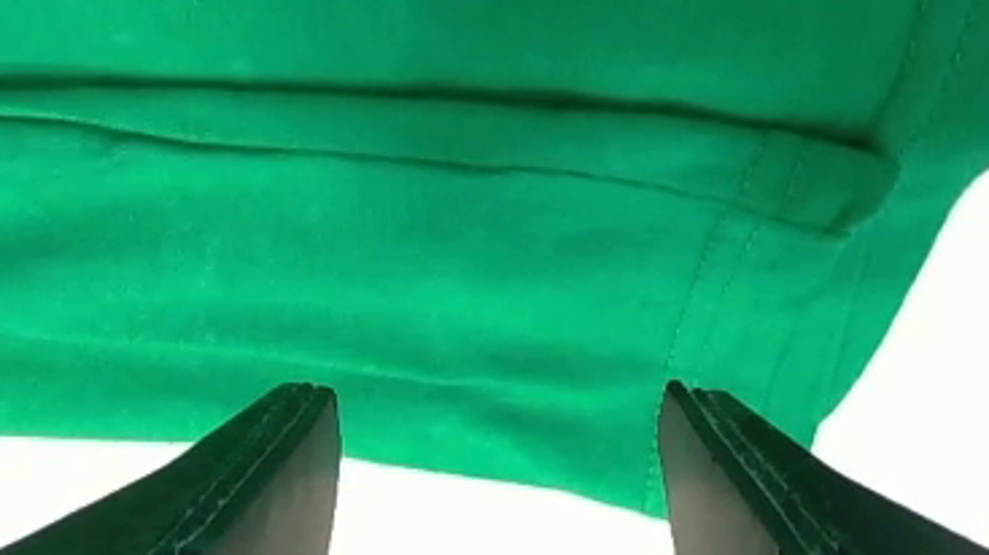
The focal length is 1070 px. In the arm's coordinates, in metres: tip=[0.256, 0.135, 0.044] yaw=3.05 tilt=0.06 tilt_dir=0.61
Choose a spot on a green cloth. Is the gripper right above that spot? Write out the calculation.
Green cloth: pixel (486, 28)
Where the gripper would land: (492, 216)
Offset right in the picture ≈ -0.001 m
Offset up in the picture ≈ 0.036 m
Picture right, in the arm's axes = (cos(yaw), sin(yaw)) = (cos(3.05), sin(3.05)) = (-0.996, 0.091)
Picture up, in the arm's axes = (-sin(yaw), cos(yaw)) = (-0.091, -0.996)
Move = offset right × picture right + offset up × picture up = -0.001 × (-0.996, 0.091) + 0.036 × (-0.091, -0.996) = (-0.002, -0.036) m
New position = tip + move = (0.256, 0.135) + (-0.002, -0.036) = (0.254, 0.099) m
Distance to move = √((-0.002)² + (-0.036)²) = 0.036 m
Lined up (within 0.02 m)? 0.036 ≥ 0.02, so no
